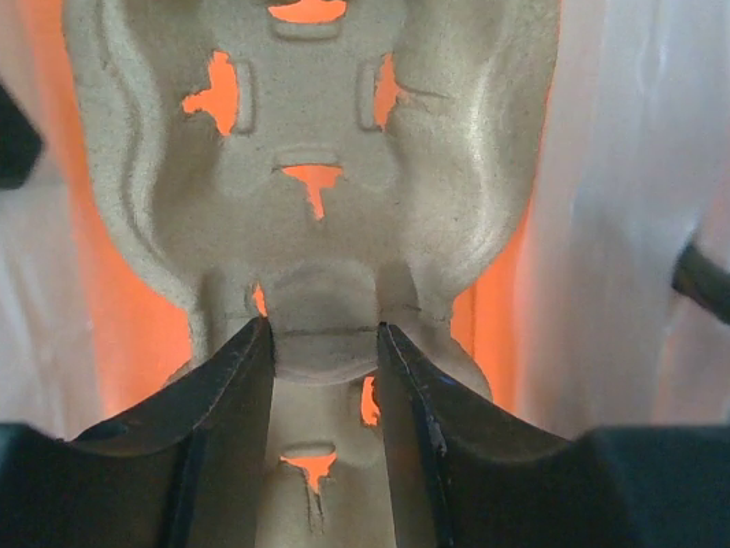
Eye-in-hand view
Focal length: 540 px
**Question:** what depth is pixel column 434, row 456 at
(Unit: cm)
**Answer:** I'd say 7.2 cm.

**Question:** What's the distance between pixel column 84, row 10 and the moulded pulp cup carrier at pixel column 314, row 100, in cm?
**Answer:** Around 6.5 cm, point to point.

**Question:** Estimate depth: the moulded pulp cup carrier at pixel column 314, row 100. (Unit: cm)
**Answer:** That's 15.3 cm.

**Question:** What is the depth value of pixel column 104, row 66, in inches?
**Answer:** Roughly 4.2 in from the viewpoint.

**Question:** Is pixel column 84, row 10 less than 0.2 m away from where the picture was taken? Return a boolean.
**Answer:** true

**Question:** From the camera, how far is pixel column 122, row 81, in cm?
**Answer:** Close to 11.0 cm.

